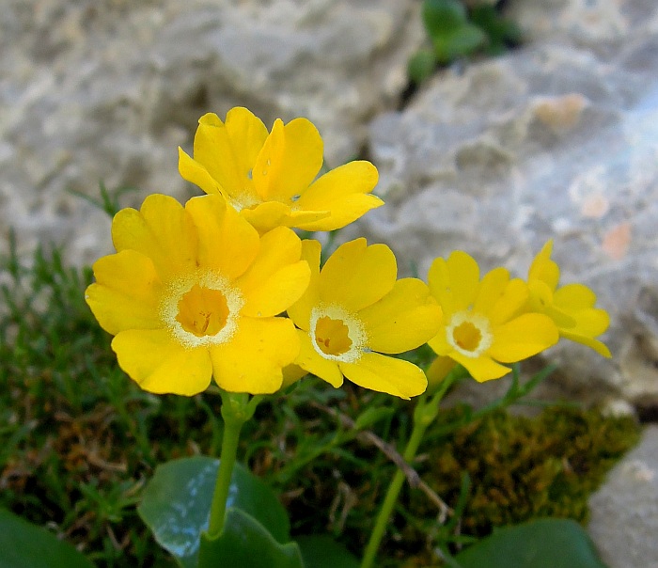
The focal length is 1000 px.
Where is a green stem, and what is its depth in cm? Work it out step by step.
Position in the image: (227, 457)
Opposite edges: (213, 536), (238, 395)
Span in the image = sqrt((238 - 213)**2 + (536 - 395)**2) = 143 px
Actual span ~ 1.6 cm
Distance from the camera = focal length * actual span / span in the image = 1000 * 1.6 / 143 = 11.2 cm
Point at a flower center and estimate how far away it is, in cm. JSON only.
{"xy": [201, 309], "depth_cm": 10.7}
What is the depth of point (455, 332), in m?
0.122
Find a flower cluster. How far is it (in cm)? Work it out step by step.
Position in the image: (282, 289)
Opposite edges: (101, 259), (605, 326)
Span in the image = sqrt((605 - 101)**2 + (326 - 259)**2) = 508 px
Actual span ~ 5.5 cm
Distance from the camera = focal length * actual span / span in the image = 1000 * 5.5 / 508 = 10.8 cm
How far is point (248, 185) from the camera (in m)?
0.115
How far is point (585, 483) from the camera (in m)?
0.153
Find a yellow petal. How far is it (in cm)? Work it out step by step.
Position in the image: (162, 362)
Opposite edges: (112, 342), (210, 381)
Span in the image = sqrt((210 - 112)**2 + (381 - 342)**2) = 105 px
Actual span ~ 1.0 cm
Distance from the camera = focal length * actual span / span in the image = 1000 * 1.0 / 105 = 9.5 cm
